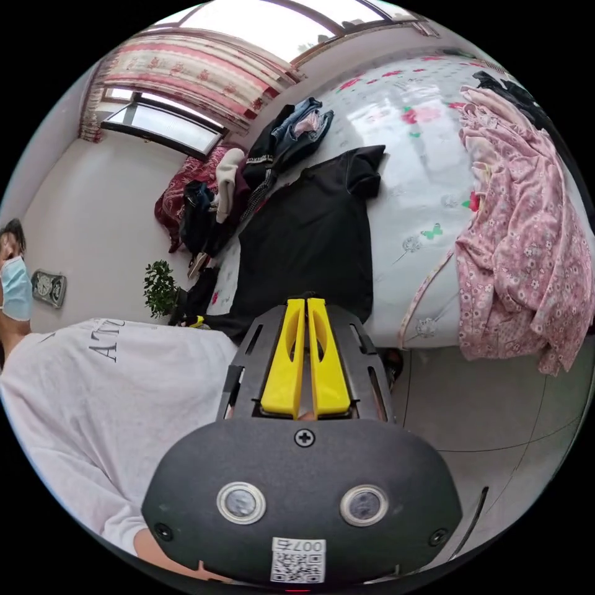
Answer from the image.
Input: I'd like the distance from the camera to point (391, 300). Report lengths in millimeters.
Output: 270
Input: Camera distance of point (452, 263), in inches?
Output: 7.9
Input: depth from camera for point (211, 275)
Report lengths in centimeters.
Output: 97.4
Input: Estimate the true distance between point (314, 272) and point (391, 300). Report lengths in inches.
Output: 7.5
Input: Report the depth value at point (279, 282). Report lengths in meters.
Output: 0.492
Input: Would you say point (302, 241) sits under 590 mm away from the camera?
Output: Yep
